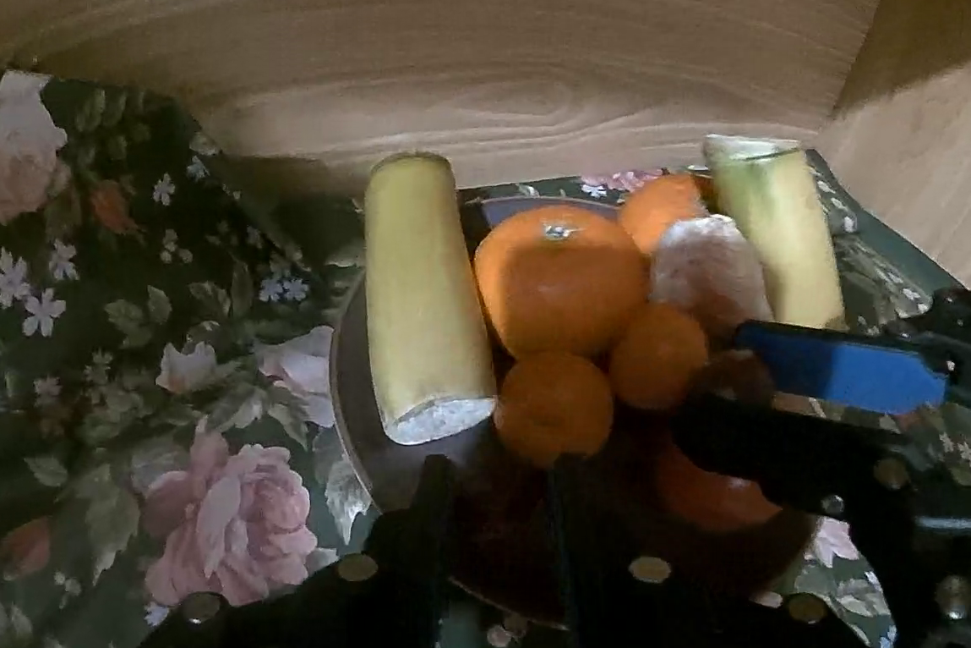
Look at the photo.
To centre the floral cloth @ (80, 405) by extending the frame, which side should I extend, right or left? Left.
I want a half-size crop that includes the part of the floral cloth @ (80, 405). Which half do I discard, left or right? Right.
